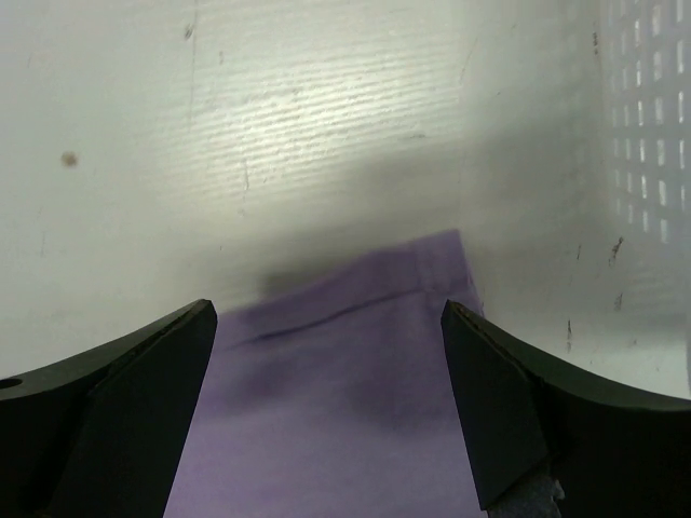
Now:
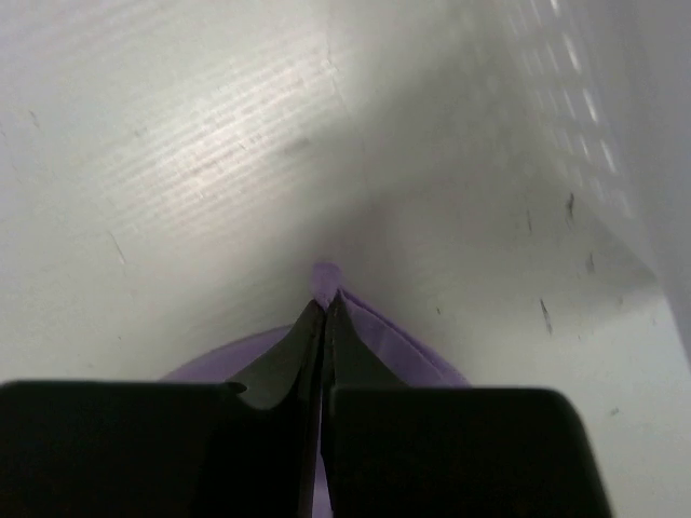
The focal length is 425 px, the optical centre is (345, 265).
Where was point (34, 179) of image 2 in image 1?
[201, 103]
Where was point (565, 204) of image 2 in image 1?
[612, 248]
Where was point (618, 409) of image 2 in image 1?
hidden
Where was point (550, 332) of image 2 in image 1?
[568, 350]
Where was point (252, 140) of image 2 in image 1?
[380, 122]
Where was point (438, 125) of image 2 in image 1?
[530, 153]
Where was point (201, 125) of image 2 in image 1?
[345, 98]
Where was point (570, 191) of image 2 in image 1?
[620, 236]
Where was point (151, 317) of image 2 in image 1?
[252, 240]
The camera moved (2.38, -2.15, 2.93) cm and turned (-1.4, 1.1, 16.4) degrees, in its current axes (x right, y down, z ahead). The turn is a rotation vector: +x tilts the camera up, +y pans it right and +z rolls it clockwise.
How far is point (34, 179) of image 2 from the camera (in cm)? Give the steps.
Match in image 1: (201, 103)
Lens distortion: small
With the camera's turn undone = (201, 103) rotated by (1.4, -1.1, -16.4) degrees = (149, 139)
Parallax in x = 149 − 34 = 115 px
Pixels from centre = 149 − 345 = -196 px
Depth = (focal length × move right − pixels from centre × move ahead) / parallax = (425 × 2.38 − (-196) × 2.93) / 115 = (1011.5 − (-574.28)) / 115 = 1585.78 / 115 = 13.8 cm
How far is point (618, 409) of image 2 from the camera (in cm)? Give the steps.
Match in image 1: hidden, so can't triangulate
Depth by eye ≈ 17.3 cm
